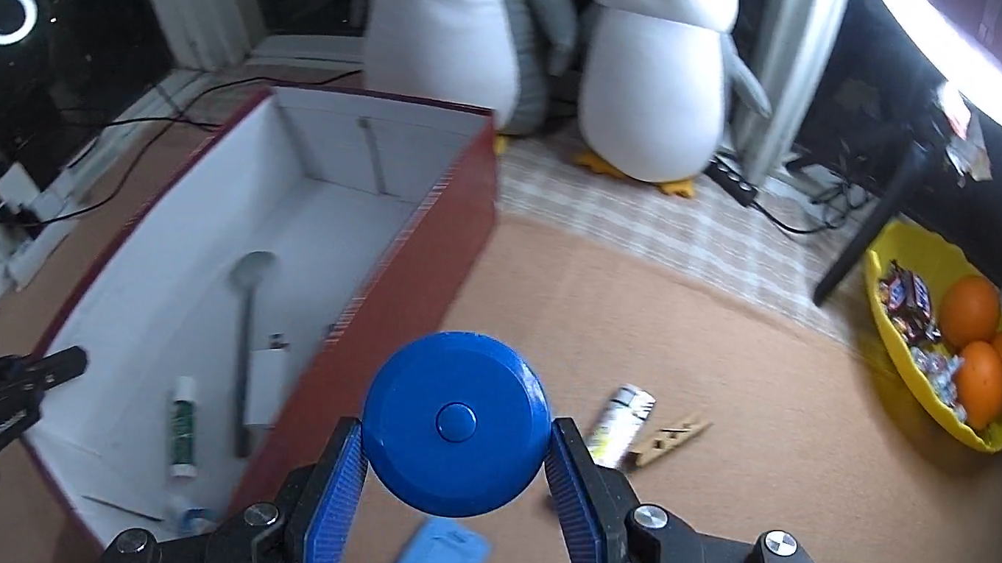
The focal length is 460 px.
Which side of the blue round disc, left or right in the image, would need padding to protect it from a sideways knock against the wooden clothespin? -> right
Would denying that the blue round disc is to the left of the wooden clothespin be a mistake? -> yes
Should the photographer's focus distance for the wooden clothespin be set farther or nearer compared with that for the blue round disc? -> farther
